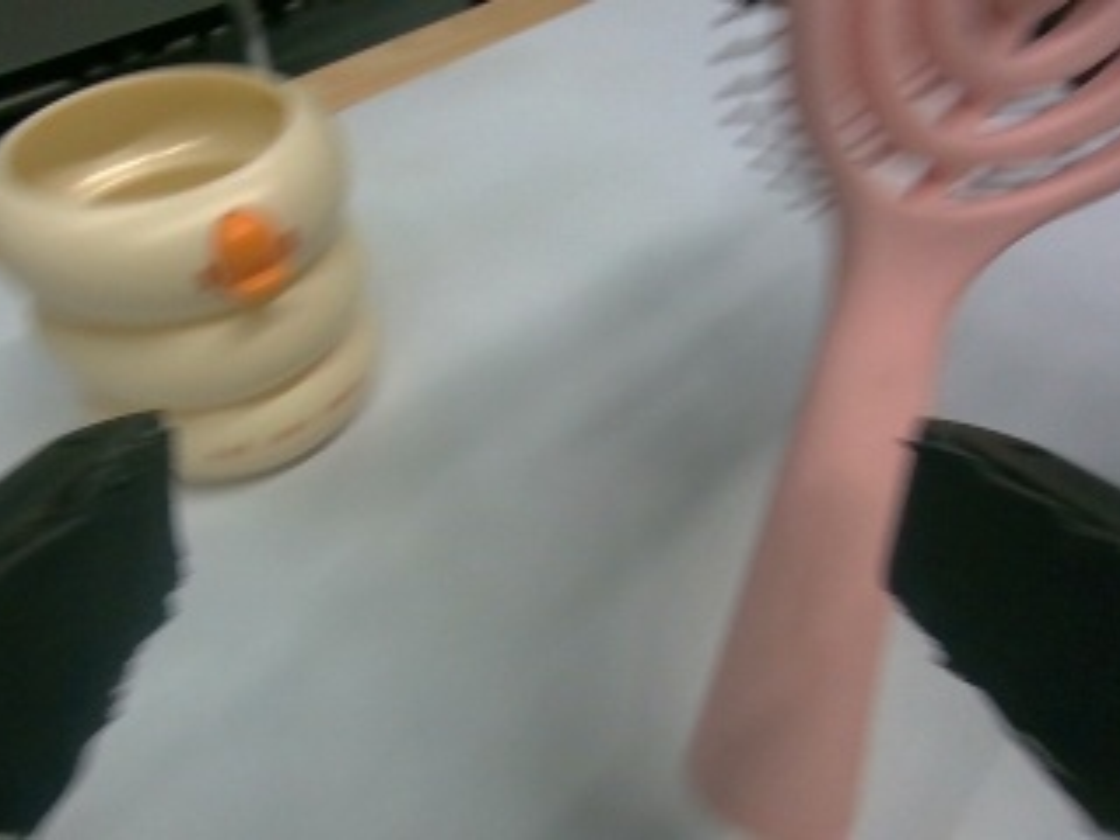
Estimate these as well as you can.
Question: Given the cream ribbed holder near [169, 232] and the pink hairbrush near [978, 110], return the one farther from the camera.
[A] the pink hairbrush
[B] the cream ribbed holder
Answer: [B]

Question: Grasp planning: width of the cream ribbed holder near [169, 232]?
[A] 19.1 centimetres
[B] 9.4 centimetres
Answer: [B]

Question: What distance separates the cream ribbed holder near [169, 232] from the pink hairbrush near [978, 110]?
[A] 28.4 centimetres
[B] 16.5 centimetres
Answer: [B]

